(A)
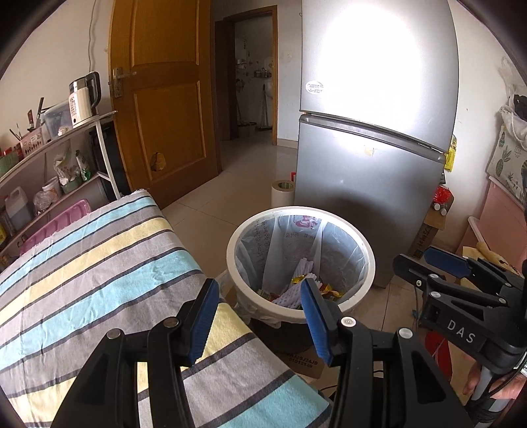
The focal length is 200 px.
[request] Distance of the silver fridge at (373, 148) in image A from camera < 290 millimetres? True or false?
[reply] False.
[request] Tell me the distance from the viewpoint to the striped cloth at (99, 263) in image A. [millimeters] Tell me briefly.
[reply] Estimated at 226 millimetres.
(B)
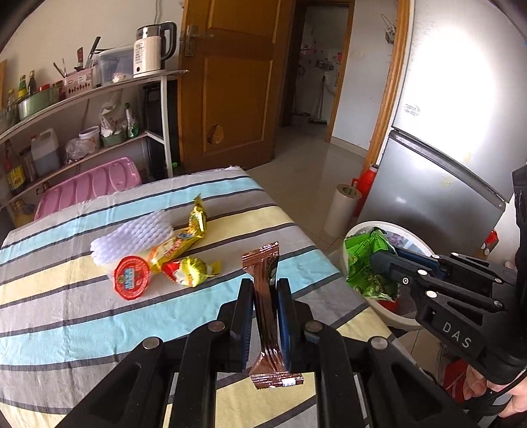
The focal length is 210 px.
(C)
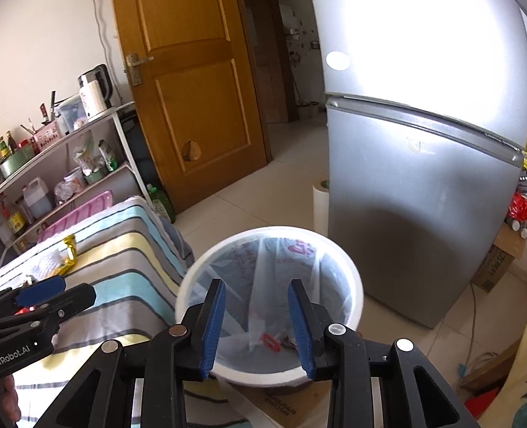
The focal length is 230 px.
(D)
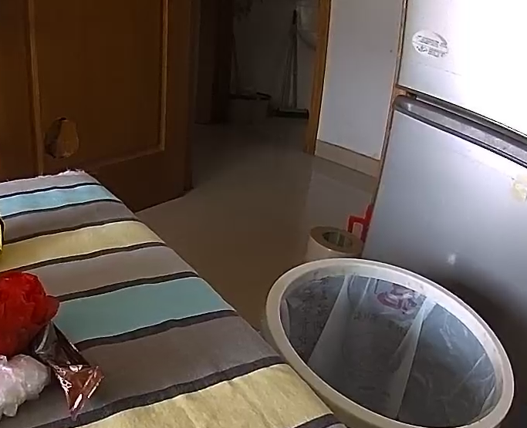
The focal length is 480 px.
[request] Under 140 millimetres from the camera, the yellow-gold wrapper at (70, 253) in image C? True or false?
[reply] False.
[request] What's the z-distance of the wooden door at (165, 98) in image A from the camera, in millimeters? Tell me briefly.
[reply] The depth is 939 millimetres.
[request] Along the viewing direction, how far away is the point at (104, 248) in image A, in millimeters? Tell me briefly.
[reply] About 251 millimetres.
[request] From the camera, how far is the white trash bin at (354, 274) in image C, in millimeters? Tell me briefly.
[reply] Depth: 269 millimetres.
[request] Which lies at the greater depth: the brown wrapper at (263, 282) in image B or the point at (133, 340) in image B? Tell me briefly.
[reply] The point at (133, 340) in image B, by depth.
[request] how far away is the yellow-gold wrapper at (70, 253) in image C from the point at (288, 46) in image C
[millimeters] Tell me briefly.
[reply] Roughly 3214 millimetres.
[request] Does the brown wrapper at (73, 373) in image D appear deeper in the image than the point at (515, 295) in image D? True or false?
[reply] False.
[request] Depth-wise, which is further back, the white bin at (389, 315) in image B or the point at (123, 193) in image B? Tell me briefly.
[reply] The point at (123, 193) in image B is the farther one.
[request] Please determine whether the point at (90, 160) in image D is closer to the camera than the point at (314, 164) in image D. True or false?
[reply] True.
